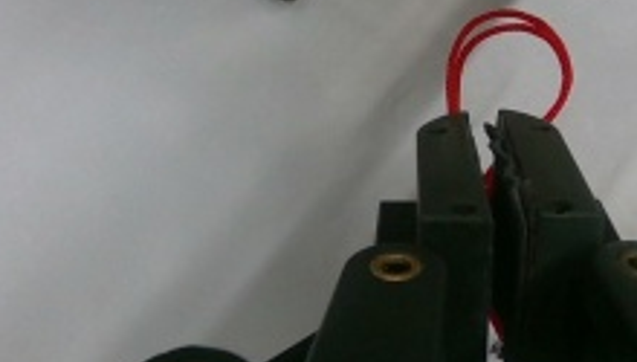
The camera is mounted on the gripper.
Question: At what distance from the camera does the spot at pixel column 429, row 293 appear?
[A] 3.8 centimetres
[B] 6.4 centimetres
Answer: B

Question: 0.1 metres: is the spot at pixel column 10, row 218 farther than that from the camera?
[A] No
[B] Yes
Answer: B

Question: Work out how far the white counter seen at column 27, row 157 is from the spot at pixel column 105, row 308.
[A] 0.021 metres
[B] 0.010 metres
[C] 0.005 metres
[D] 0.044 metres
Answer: D

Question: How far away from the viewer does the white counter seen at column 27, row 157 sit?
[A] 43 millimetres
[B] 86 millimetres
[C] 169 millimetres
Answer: C

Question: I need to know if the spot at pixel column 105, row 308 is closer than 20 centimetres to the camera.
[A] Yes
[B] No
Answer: A

